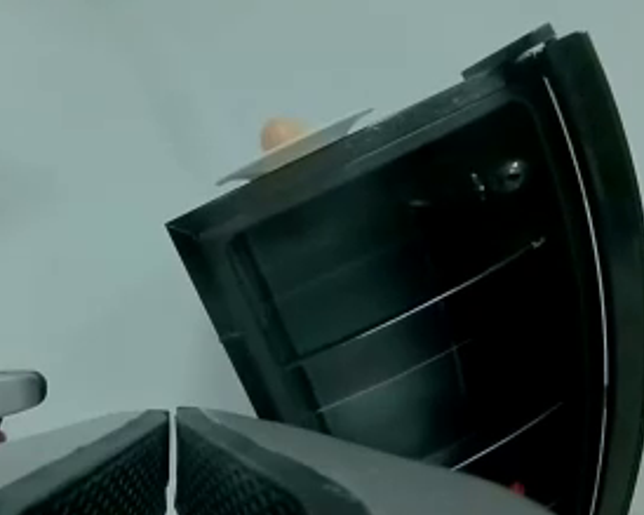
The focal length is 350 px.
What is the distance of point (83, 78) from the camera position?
27.74 inches

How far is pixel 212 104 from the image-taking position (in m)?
0.956

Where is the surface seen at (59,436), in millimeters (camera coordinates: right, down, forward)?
(-63, 49, 69)

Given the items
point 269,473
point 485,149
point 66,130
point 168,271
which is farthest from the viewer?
point 168,271

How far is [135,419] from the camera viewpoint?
0.090 meters

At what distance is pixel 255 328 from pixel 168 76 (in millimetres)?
969

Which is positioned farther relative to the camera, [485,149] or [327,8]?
[327,8]

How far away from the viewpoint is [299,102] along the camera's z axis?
3.098 feet

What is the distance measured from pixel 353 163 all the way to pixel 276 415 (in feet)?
0.738

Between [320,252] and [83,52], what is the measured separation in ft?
2.780

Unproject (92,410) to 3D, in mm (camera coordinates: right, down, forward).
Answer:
(-385, 288, 516)

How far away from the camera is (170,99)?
3.130 feet

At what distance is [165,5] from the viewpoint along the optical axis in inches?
34.05

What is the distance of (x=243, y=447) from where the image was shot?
0.086 m

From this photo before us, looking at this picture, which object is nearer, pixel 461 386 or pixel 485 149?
pixel 485 149

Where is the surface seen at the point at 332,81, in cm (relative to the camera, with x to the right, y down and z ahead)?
(5.0, -46.5, 91.8)

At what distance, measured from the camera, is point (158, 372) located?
697 millimetres

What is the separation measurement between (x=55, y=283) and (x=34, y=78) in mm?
495

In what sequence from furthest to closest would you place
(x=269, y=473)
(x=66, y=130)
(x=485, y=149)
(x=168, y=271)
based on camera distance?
(x=168, y=271) > (x=66, y=130) > (x=485, y=149) > (x=269, y=473)

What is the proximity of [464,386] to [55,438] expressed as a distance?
717 millimetres

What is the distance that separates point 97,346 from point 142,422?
609mm

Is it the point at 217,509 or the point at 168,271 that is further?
the point at 168,271

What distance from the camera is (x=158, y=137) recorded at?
948 millimetres
